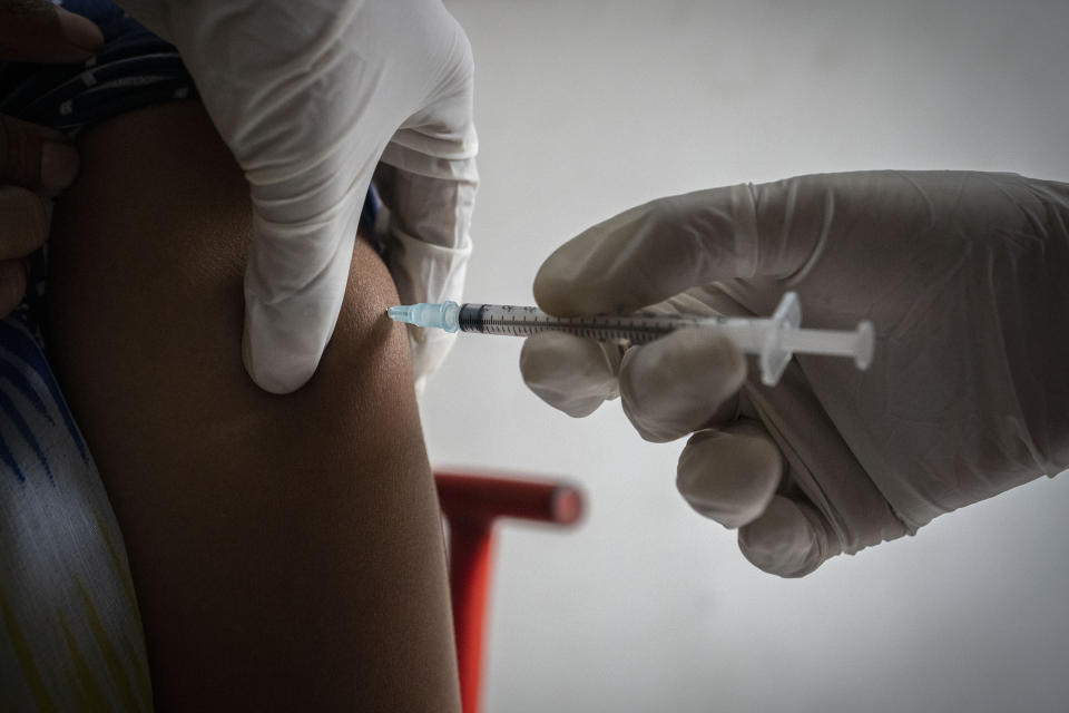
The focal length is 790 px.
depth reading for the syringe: 0.18 meters.
